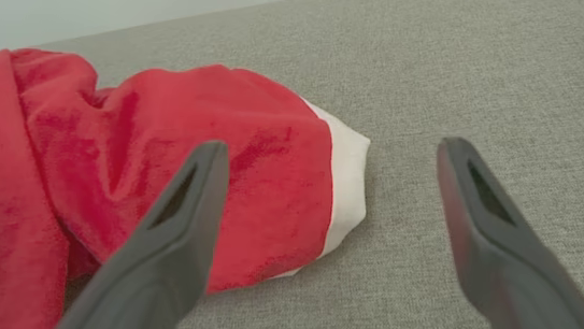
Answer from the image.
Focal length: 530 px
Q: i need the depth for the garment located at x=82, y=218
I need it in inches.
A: The depth is 7.8 inches.
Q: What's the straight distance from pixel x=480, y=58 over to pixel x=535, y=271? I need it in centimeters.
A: Straight line: 25.0 centimeters.
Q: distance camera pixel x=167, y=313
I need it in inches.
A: Its depth is about 3.2 inches.
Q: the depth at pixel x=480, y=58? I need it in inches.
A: Close to 11.7 inches.
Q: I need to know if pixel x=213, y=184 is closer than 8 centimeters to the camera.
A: No.
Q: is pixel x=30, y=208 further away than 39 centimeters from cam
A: No.
